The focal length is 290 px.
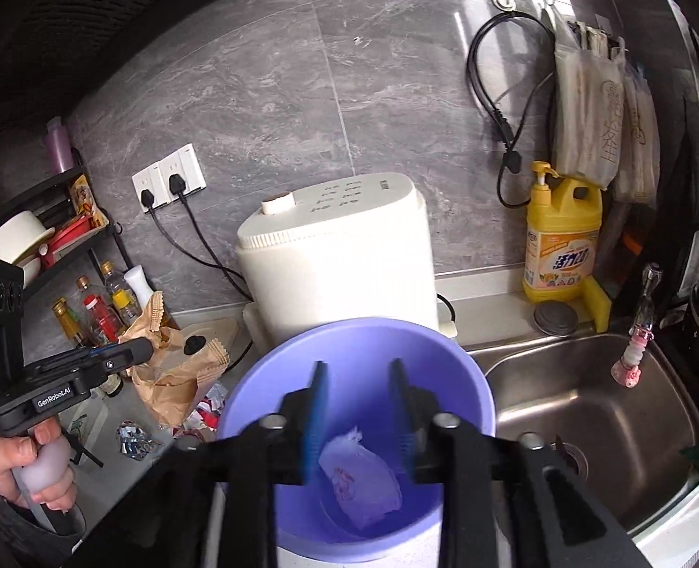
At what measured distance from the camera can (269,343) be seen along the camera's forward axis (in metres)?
0.413

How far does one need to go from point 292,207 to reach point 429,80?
0.924 feet

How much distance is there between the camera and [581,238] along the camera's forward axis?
34.3 cm

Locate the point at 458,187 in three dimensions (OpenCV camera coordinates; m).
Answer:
(0.172, -0.154, 0.417)

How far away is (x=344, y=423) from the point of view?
0.963 feet

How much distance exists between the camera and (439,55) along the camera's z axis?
0.308 metres

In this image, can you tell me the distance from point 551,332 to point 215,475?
1.518 feet

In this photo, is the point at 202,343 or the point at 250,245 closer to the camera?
the point at 250,245

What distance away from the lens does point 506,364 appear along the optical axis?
14.85 inches

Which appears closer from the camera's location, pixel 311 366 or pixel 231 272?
pixel 311 366

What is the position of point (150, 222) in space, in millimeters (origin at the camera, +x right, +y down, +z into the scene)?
(-421, -132, 494)

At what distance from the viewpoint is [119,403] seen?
0.443 m

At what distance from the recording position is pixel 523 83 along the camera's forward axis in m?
0.303

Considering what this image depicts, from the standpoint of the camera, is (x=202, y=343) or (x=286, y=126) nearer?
(x=286, y=126)

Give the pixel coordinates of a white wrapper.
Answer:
[359,487]

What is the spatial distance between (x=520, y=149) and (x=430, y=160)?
0.153 metres

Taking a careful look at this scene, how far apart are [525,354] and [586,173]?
29.5 cm

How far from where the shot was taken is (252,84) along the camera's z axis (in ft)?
1.162
